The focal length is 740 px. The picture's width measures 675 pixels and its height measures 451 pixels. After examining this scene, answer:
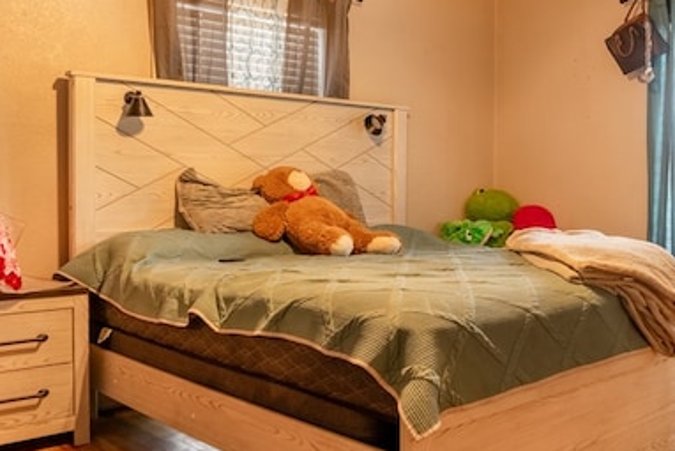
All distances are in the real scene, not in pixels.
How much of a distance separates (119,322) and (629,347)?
5.93 ft

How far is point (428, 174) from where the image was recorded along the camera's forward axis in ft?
15.1

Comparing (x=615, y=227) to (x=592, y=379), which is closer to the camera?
(x=592, y=379)

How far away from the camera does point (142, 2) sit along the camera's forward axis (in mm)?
3390

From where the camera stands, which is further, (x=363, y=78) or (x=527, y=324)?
(x=363, y=78)

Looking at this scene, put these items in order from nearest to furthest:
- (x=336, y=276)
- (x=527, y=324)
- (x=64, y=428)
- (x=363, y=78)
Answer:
(x=527, y=324)
(x=336, y=276)
(x=64, y=428)
(x=363, y=78)

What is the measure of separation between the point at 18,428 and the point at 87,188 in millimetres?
962

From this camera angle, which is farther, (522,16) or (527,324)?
(522,16)

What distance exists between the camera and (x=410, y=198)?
14.8ft

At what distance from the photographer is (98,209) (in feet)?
10.4

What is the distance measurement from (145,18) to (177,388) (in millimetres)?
1791

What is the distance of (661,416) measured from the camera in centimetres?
236

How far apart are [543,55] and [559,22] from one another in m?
0.23

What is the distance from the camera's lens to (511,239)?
2917 mm

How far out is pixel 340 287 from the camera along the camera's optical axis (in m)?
1.99

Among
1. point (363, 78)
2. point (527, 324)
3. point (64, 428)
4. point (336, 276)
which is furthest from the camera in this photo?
point (363, 78)

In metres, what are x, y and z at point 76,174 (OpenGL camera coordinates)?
(-1.06, 0.21, -3.09)

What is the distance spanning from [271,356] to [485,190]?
3117 millimetres

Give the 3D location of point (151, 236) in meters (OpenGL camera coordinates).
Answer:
(-0.73, -0.04, -2.98)

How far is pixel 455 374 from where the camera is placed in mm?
1645

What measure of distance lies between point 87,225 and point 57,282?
26cm

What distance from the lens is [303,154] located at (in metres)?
3.79

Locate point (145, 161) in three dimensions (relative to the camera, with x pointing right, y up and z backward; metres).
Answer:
(-0.83, 0.28, -3.28)
